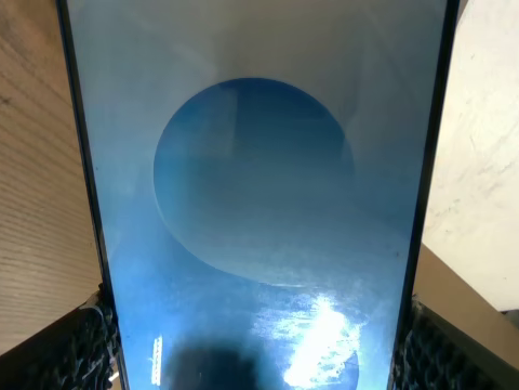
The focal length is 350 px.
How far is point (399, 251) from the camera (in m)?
0.08
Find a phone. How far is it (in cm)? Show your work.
Position in the image: (256, 104)
Opposite edges: (89, 195), (427, 195)
Size in the image = 427 - 89 = 338 px
Physical size ~ 7.9 cm
Depth = focal length * physical size / size in the image = 350 * 7.9 / 338 = 8.2 cm
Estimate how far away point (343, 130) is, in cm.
7.6
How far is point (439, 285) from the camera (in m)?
0.80
